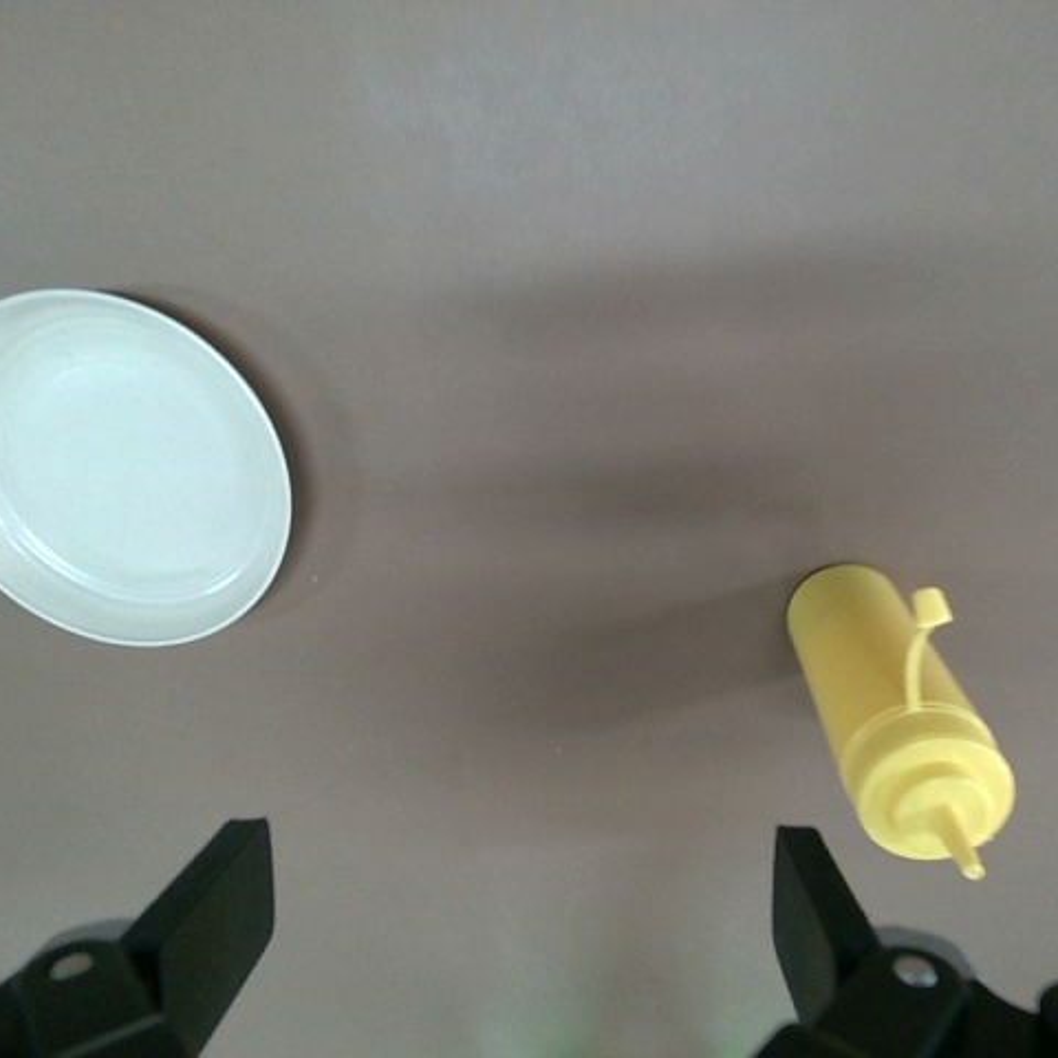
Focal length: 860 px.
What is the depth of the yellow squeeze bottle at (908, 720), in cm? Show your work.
Physical span ≈ 6.0 cm
Edges: (831, 750), (965, 699)
Apparent span = √((965 − 831)² + (750 − 699)²) = 143 px
Depth = focal length × physical span / apparent span = 860 × 6.0 / 143 = 36.1 cm
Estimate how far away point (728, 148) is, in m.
0.40
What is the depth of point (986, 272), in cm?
41.8
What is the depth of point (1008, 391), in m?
0.44
